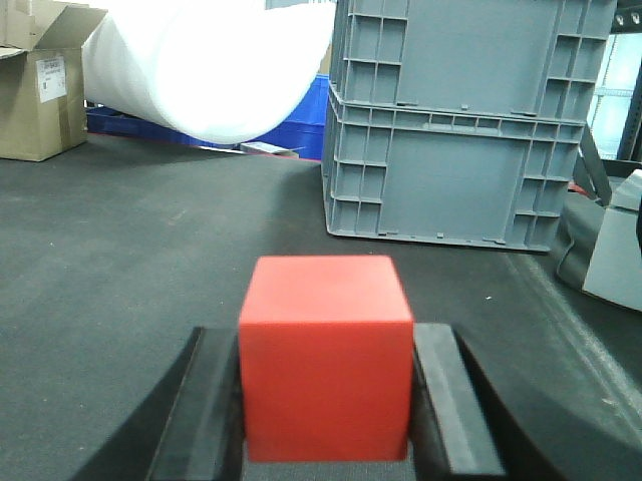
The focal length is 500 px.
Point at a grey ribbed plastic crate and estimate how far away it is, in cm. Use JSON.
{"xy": [461, 130], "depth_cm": 82.9}
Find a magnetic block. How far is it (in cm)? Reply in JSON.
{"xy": [325, 356], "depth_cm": 9.1}
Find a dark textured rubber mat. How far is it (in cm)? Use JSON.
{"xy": [120, 281], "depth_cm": 66.6}
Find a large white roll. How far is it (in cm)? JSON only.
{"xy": [211, 65], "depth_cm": 124.2}
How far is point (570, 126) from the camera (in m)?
0.82
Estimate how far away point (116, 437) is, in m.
0.08
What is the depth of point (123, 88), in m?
1.25
